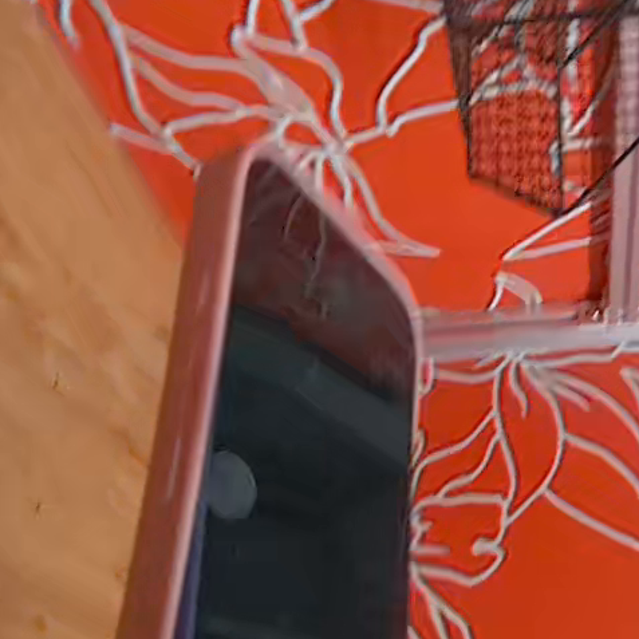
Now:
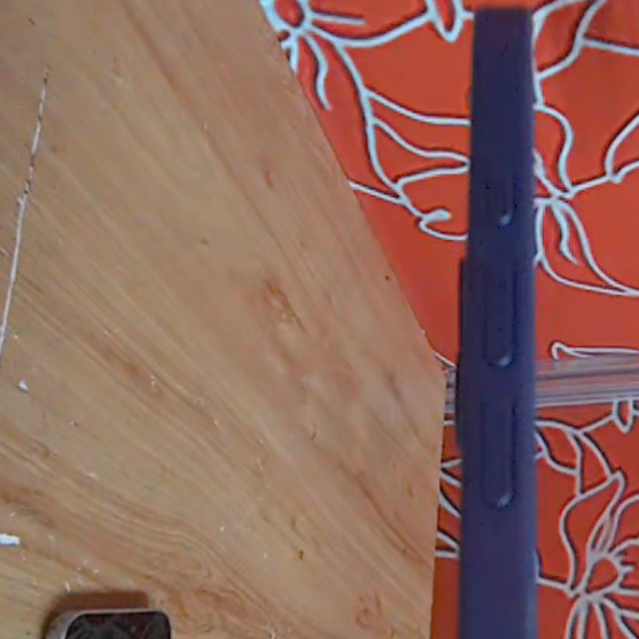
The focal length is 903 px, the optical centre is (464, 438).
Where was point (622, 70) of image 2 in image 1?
[381, 15]
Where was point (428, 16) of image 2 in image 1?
out of view
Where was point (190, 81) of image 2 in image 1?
out of view
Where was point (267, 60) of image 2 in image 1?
out of view
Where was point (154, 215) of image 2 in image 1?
out of view
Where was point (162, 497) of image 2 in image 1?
out of view
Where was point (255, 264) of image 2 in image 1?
out of view
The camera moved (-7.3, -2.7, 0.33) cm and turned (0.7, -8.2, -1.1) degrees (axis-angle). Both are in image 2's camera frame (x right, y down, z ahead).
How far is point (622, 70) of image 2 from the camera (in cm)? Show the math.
Match in image 1: (381, 15)
Lens distortion: small, but non-square pixels can throw off triangulation
Depth by eye ≈ 63.0 cm
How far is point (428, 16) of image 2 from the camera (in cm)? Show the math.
Match in image 1: out of view, so can't triangulate
Depth by eye ≈ 59.6 cm
